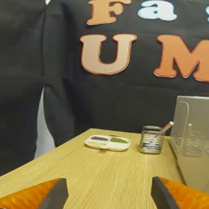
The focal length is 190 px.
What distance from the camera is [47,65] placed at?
3.534 feet

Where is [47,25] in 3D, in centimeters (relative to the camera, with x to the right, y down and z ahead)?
(-36.9, -58.1, 105.2)

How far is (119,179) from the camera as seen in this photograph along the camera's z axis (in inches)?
16.07

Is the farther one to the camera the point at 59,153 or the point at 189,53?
the point at 189,53

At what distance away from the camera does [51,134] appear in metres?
1.16

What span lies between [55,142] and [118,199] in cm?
93.4

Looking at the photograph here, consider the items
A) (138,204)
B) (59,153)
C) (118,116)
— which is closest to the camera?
(138,204)

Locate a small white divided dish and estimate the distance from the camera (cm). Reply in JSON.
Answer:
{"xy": [108, 142], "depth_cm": 68.5}

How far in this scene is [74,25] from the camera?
1.04m

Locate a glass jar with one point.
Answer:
(151, 140)

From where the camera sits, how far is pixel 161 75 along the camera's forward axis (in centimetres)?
92.7

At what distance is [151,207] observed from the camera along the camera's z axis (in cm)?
28.4

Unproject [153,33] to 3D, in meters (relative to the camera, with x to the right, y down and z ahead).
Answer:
(0.263, -0.441, 0.905)

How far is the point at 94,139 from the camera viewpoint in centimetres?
71.6

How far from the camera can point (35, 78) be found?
104.8 cm

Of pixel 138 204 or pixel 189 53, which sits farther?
pixel 189 53

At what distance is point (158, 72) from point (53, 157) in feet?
2.35

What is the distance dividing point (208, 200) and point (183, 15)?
3.535 feet

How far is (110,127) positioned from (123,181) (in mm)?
671
